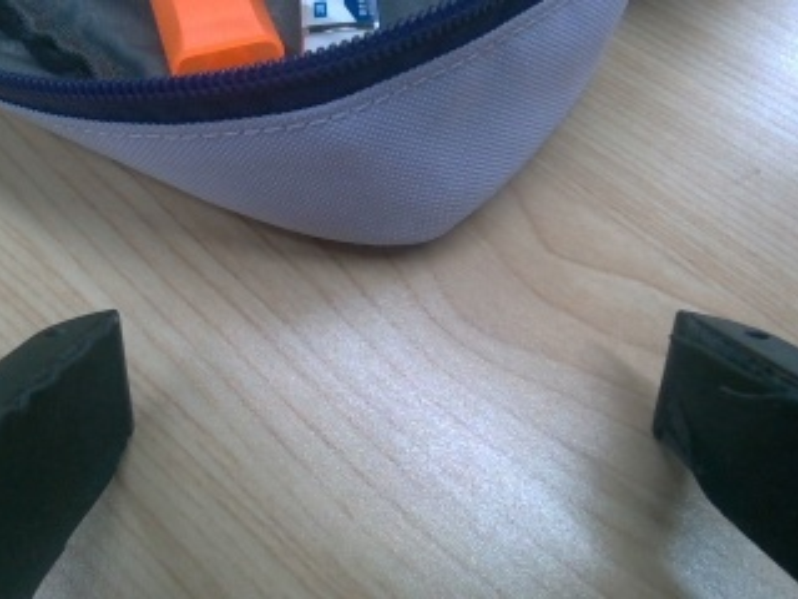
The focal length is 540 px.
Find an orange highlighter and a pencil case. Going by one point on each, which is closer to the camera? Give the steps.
Orange highlighter: at (218, 31), depth: about 10.7 cm
Pencil case: at (352, 141), depth: about 8.6 cm
Comparison: 8.6 < 10.7
Answer: pencil case
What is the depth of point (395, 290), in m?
0.109
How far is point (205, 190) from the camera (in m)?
0.100
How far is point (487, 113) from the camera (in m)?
0.093
